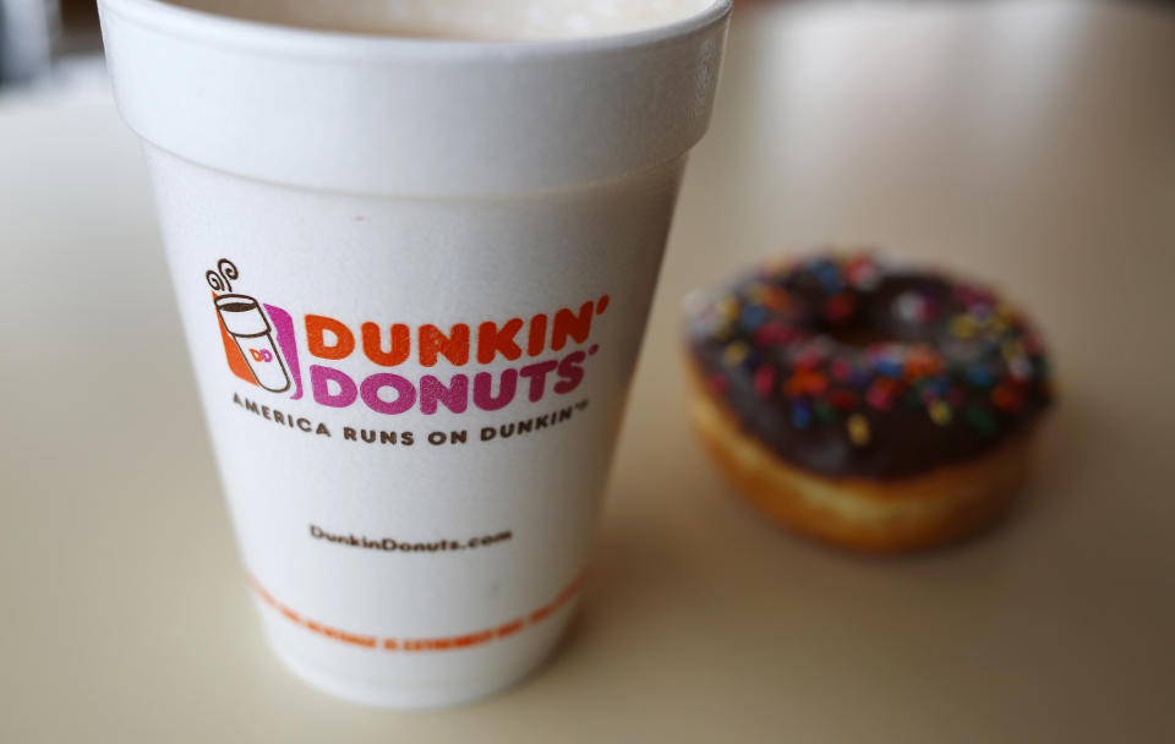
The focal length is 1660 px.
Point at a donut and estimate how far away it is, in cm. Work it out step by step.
Position in the image: (865, 399)
Opposite edges: (689, 355), (1031, 439)
Size in the image = sqrt((1031 - 689)^2 + (439 - 355)^2) = 352 px
Real size: about 8.7 cm
Depth = focal length * real size / size in the image = 1660 * 8.7 / 352 = 41.0 cm
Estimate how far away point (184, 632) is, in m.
0.346
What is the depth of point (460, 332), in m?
0.269
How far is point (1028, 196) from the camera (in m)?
0.603
